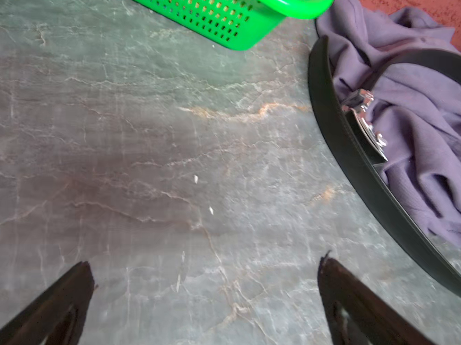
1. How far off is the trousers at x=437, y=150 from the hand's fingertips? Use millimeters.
308
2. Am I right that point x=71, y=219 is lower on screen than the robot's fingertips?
no
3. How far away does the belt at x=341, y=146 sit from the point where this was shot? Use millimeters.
270
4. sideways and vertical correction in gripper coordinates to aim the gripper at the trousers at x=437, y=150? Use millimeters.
right: 258 and down: 39
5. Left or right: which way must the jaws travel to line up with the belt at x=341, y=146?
right
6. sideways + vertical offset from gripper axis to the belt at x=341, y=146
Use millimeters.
right: 157 and down: 41
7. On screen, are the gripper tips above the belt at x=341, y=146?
no
